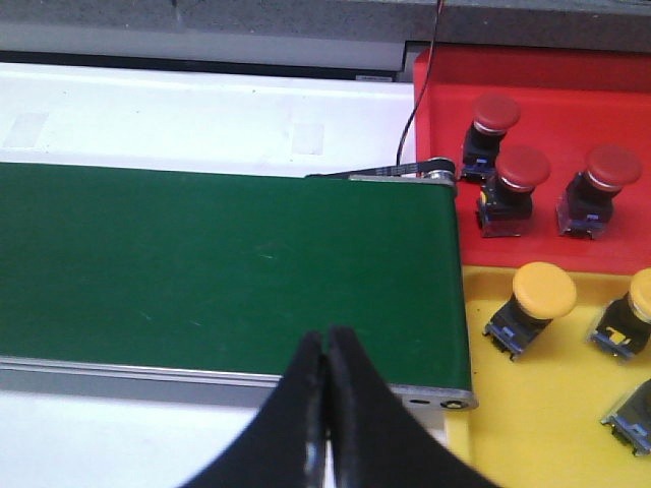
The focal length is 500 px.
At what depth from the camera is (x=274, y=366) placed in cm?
29.3

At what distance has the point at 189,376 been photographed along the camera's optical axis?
0.294 m

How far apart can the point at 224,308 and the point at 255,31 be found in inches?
11.70

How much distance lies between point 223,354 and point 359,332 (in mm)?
82

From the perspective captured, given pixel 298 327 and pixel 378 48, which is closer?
pixel 298 327

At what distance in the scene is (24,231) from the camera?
0.348 metres

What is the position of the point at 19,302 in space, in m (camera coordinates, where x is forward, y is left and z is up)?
(0.318, 0.190, -0.044)

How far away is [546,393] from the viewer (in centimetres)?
34.7

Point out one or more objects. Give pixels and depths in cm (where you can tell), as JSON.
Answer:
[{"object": "yellow tray", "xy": [477, 406]}, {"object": "red tray", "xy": [437, 102], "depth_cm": 51.0}, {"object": "belt", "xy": [224, 276], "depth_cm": 32.6}]

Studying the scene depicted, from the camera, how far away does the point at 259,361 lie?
295 mm

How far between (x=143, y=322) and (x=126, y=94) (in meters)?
0.309

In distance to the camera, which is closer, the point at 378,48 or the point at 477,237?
the point at 477,237

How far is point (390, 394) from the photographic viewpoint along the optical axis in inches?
3.27

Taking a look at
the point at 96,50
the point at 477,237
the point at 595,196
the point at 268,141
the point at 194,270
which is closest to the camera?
the point at 194,270

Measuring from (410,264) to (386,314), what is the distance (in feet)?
0.129

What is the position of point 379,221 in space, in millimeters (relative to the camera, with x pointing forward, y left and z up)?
(348, -40, 8)

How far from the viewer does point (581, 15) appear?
441mm

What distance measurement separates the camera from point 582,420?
33.7 cm
